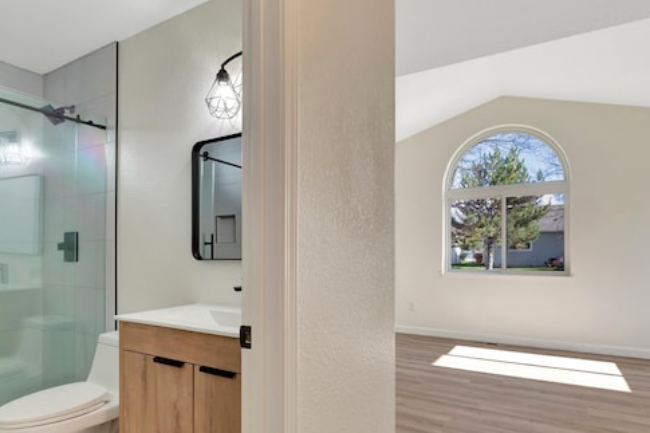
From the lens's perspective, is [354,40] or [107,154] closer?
[354,40]

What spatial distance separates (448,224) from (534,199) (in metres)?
1.03

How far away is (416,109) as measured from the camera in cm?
468

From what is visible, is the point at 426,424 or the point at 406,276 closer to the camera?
the point at 426,424

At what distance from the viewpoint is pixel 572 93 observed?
14.8 feet

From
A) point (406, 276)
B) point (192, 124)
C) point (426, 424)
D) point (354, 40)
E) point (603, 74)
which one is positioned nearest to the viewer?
point (354, 40)

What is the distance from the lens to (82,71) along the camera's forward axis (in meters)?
2.72

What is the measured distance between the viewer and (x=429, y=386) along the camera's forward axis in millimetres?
3352

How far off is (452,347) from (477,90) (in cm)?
292

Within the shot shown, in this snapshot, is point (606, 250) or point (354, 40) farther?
point (606, 250)

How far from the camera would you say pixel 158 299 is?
230 cm

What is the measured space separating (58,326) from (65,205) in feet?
2.52

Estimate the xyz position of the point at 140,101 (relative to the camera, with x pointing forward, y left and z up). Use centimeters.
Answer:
(246, 112, 69)

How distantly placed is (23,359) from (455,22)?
125 inches

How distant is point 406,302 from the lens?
18.1ft

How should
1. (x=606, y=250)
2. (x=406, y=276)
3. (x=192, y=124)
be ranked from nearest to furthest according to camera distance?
1. (x=192, y=124)
2. (x=606, y=250)
3. (x=406, y=276)

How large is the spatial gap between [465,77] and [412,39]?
185cm

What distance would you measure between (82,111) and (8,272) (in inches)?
44.3

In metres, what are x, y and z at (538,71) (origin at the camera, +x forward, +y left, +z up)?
(4.11, -2.03, 1.38)

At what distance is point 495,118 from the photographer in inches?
204

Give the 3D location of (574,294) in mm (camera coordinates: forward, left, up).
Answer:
(4631, -2764, -875)

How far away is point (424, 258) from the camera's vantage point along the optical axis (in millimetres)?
5462

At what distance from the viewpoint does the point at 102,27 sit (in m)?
2.41
